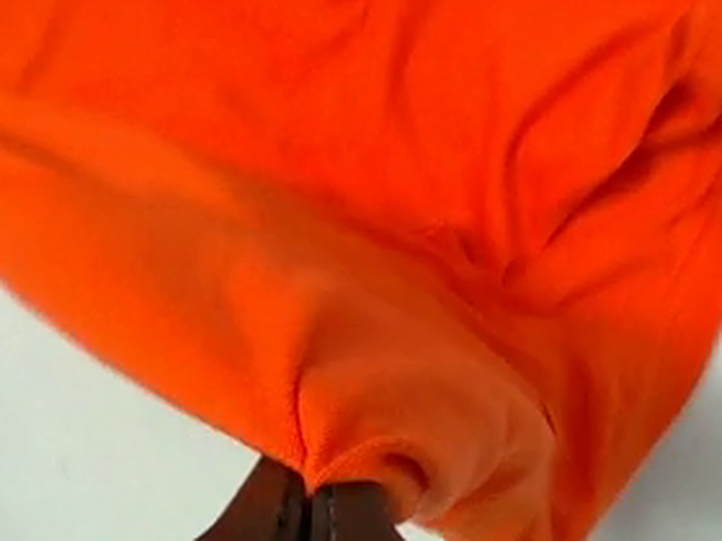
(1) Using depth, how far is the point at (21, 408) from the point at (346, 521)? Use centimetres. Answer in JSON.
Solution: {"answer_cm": 50.8}
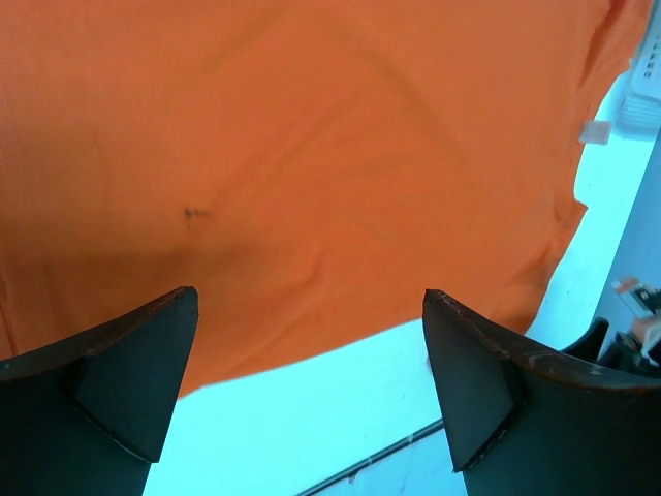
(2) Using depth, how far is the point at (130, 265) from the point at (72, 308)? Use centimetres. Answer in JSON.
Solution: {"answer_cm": 3.7}
